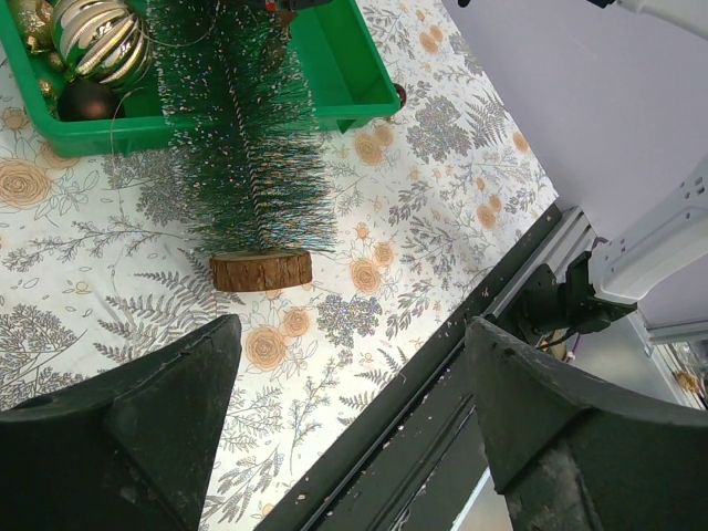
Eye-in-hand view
The dark ball located at [84, 100] is located 12 in from the end effector's fingertips.
